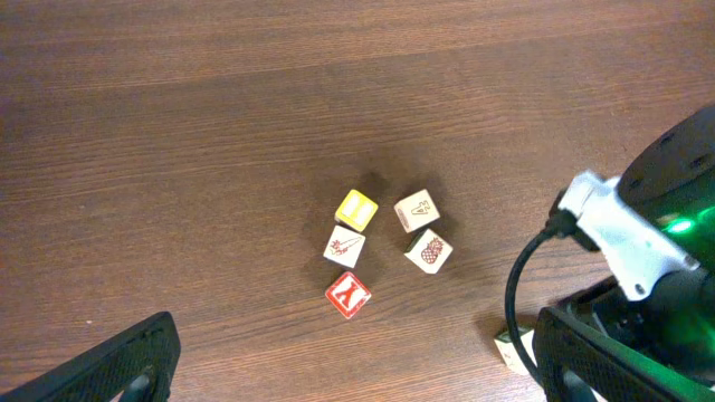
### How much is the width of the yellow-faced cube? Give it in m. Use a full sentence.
To grasp the yellow-faced cube, the gripper must open about 0.030m.

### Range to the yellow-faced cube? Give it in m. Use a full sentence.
The distance from the camera to the yellow-faced cube is 0.337m.

